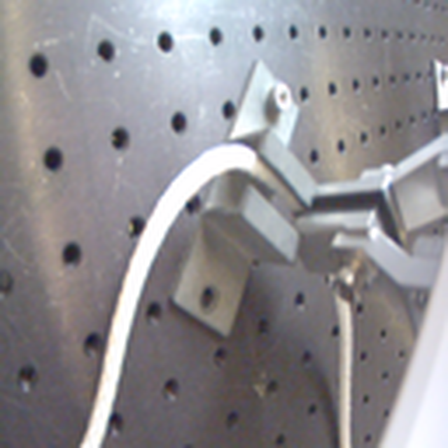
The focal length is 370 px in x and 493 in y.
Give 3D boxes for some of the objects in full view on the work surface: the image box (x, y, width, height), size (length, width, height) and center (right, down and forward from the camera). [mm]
gray metal bracket: [175, 175, 123, 161], [40, 29, 28], [5, 11, 136] mm
gray metal bracket: [228, 63, 90, 143], [43, 29, 28], [23, -29, 149] mm

